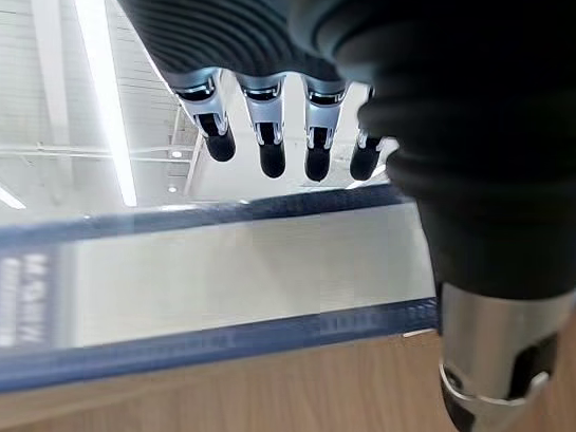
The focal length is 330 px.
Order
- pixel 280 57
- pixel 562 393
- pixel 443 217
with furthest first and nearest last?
pixel 562 393, pixel 280 57, pixel 443 217

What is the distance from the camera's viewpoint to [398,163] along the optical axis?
0.216ft

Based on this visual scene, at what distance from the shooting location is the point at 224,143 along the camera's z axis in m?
0.169

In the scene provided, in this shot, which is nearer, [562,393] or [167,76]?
[167,76]

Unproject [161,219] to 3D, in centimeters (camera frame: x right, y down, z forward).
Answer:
(-3.3, 0.1, 8.7)

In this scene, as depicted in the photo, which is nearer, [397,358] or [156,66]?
[156,66]

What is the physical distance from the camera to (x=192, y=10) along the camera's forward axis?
0.076 m

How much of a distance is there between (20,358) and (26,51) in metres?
2.602

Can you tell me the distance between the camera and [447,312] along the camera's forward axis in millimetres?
67

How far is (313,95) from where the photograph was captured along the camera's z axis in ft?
0.437

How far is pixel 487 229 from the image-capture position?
0.060 metres

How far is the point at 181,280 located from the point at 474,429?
8.2 centimetres

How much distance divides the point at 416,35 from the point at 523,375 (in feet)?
0.220

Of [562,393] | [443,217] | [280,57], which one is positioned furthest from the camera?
[562,393]

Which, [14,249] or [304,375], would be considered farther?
[304,375]

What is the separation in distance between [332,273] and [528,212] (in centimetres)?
4.6

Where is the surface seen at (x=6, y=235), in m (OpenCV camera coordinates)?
(-0.074, 0.005, 0.089)

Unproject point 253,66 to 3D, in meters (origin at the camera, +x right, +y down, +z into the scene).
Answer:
(-0.009, -0.038, 0.088)

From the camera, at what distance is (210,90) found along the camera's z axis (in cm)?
11.3

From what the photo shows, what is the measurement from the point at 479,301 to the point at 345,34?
0.178 feet

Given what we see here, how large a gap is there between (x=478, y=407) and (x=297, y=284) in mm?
50

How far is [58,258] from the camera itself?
89 millimetres

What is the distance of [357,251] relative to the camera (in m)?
0.093
